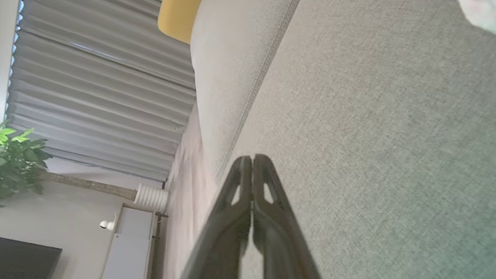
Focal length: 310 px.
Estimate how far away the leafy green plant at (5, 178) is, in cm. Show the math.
Real size ≈ 76.8 cm
Edges: (0, 207), (16, 131)
Size in pixels = √((16 − 0)² + (207 − 131)²) = 78 px
Distance from the camera = focal length × real size ÷ size in pixels = 310 × 76.8 ÷ 78 = 305.2 cm
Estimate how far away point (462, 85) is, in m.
0.14
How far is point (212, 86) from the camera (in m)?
0.80
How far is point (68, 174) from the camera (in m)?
3.45
